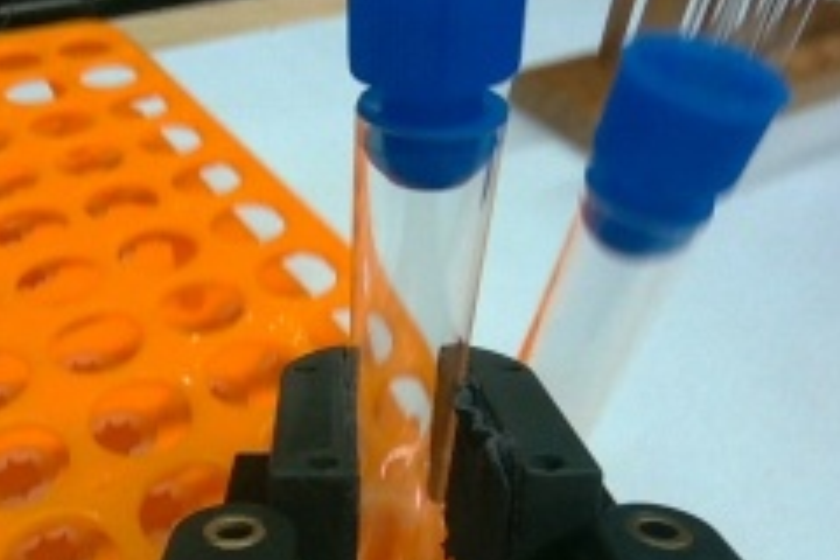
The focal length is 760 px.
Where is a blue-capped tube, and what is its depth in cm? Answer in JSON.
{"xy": [698, 99], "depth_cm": 7.0}
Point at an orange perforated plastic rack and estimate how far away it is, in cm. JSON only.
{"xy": [26, 278], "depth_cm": 16.3}
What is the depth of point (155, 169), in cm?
19.3
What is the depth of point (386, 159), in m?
0.059
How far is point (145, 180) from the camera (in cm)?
19.0
